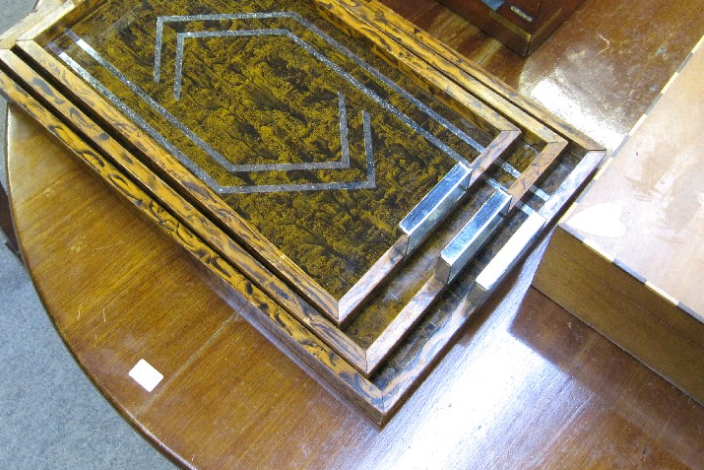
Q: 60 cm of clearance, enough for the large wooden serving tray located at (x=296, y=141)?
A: Yes
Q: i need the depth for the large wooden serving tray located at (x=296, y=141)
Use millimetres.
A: Approx. 1220 mm
